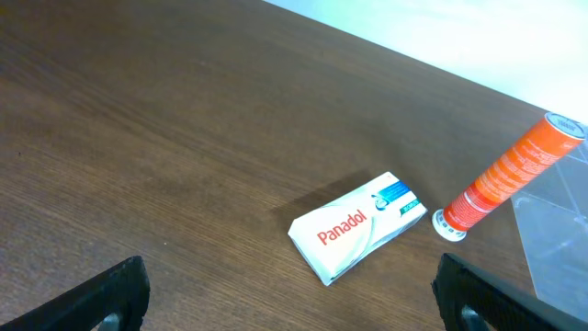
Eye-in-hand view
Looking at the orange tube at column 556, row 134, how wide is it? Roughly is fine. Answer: 0.03 m.
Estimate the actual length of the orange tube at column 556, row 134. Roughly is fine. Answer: 0.14 m.
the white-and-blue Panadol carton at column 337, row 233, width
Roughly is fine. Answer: 0.05 m.
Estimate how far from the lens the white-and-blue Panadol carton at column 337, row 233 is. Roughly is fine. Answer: 0.23 m.
